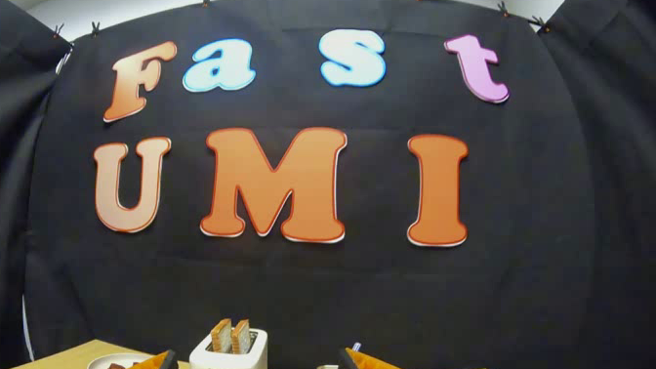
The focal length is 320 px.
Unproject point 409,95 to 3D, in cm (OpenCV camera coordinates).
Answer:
(21.8, -26.5, 78.5)

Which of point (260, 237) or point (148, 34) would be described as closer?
point (260, 237)

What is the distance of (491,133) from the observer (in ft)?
2.48

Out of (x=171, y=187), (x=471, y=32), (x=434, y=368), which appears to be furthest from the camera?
(x=471, y=32)

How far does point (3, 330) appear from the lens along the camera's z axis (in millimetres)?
530

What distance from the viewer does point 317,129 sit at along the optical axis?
755 millimetres

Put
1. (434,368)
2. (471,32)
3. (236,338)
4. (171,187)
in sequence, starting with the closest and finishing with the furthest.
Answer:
(236,338) → (434,368) → (171,187) → (471,32)

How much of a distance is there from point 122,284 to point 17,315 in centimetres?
53.9

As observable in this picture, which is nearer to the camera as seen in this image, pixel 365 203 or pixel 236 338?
pixel 236 338

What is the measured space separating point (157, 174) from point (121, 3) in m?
1.30

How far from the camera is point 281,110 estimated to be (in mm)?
780

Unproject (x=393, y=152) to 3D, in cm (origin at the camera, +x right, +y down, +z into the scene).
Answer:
(15.6, -8.6, 73.8)

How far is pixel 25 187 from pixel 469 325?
1.47m

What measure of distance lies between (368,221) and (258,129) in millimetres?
363

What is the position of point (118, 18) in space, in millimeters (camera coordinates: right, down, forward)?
(-907, -973, 1087)

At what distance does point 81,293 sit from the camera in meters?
0.70

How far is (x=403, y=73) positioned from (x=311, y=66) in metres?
0.25

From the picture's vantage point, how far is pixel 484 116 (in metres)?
0.77

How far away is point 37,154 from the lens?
82.0 centimetres

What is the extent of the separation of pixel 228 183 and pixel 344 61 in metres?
0.49

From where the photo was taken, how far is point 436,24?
88.1 cm

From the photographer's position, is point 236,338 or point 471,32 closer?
point 236,338

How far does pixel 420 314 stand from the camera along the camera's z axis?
0.65 metres
